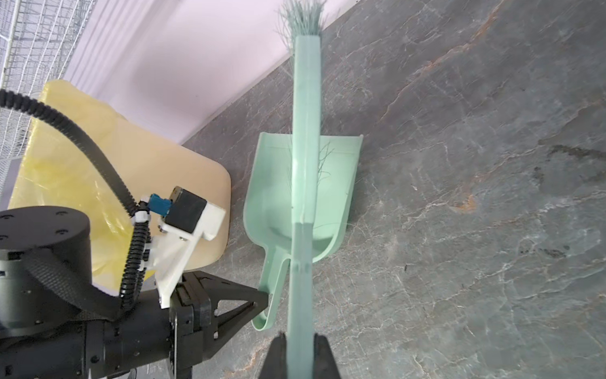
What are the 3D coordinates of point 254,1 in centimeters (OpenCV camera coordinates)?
(-7.5, -27.1, 42.6)

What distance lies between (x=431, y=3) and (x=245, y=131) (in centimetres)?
33.2

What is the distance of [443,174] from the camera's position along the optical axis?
0.265m

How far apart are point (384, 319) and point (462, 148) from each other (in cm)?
17.1

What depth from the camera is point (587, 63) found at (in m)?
0.217

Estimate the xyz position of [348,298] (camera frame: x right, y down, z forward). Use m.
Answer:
(0.050, 0.113, 0.298)

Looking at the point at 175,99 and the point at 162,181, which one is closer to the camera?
the point at 162,181

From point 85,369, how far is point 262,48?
47.4 centimetres

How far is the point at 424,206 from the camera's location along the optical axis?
0.883ft

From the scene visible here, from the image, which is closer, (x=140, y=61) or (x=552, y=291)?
(x=552, y=291)

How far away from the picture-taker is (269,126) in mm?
463

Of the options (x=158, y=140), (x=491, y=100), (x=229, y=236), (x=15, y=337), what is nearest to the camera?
(x=15, y=337)

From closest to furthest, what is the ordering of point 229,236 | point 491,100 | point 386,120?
point 491,100 < point 386,120 < point 229,236

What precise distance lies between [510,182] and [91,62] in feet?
2.229

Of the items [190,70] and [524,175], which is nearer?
[524,175]

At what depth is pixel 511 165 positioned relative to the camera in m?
0.232

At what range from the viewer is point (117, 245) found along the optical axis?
1.082ft

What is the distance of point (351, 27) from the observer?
394 mm

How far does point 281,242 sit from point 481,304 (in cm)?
19.7

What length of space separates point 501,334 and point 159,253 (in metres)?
0.280

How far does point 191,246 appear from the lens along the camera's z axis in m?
0.233

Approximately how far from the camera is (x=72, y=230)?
17.8 centimetres

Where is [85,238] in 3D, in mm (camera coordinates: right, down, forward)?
(-151, 32, 184)
